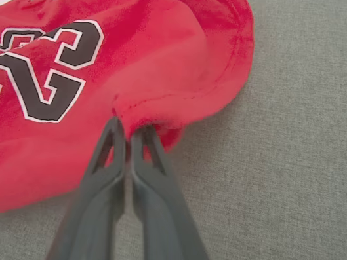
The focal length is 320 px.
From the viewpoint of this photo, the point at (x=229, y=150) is 8 inches away.
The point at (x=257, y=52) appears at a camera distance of 10 inches.
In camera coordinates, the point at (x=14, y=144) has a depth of 8 inches.
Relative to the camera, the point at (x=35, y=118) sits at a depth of 8 inches.
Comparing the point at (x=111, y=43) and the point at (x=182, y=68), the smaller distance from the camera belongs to the point at (x=182, y=68).
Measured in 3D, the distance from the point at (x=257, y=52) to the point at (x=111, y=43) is 5 inches.
